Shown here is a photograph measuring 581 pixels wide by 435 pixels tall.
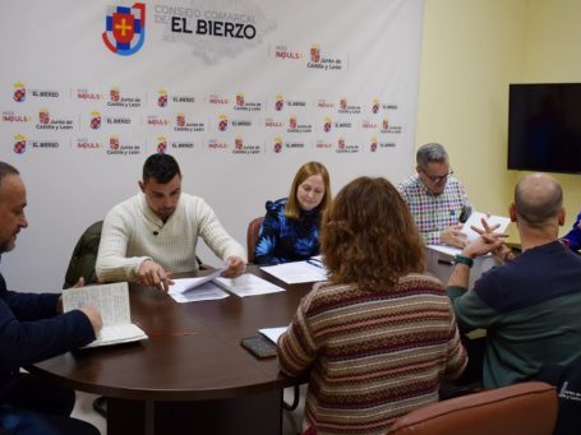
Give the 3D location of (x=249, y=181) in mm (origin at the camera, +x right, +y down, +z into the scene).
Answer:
(-290, -254, 4552)

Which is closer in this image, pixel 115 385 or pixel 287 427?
pixel 115 385

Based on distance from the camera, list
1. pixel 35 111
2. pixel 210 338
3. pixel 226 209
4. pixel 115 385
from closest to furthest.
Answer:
pixel 115 385 < pixel 210 338 < pixel 35 111 < pixel 226 209

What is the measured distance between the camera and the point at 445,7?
17.3ft

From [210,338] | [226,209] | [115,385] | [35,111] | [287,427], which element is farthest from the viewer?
[226,209]

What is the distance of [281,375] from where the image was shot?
181 cm

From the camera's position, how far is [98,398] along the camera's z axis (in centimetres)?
331

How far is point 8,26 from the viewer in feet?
11.9

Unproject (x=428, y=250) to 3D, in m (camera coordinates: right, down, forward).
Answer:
(0.76, 0.18, 3.50)

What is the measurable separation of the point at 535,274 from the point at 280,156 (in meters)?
2.88

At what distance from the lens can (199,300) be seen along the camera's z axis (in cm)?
249

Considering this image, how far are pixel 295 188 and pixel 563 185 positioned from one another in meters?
3.12

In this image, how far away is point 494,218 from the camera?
11.3 feet

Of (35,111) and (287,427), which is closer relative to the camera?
(287,427)

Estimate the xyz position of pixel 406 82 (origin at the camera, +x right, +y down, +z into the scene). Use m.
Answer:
(0.94, -1.09, 5.14)

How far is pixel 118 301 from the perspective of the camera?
212 cm

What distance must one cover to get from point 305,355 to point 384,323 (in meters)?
0.23

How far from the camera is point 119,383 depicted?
1.73 meters

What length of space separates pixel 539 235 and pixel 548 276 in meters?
0.17

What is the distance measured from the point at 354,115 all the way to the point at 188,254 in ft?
7.20

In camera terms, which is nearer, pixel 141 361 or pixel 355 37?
pixel 141 361

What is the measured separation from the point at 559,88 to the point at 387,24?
1.49 meters

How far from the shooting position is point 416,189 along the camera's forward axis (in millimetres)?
3946
